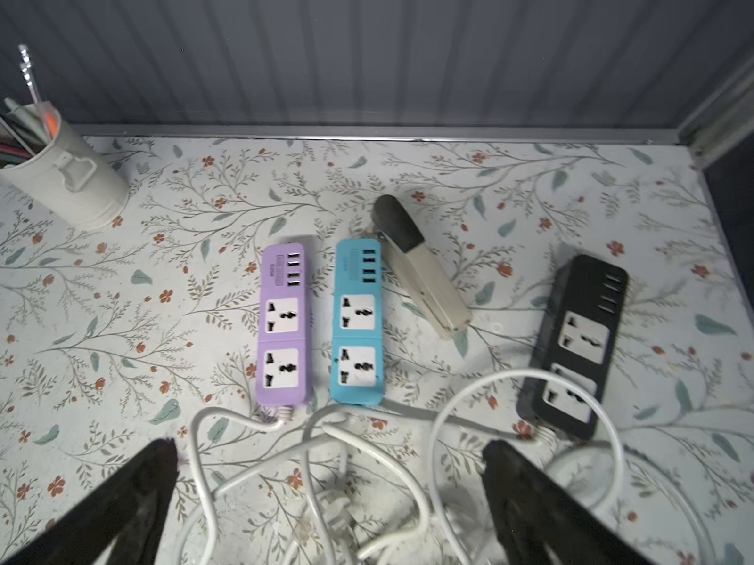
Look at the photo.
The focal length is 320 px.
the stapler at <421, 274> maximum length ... 14.4 cm.
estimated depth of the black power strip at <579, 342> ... 28.2 cm.
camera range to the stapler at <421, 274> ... 30.8 cm.
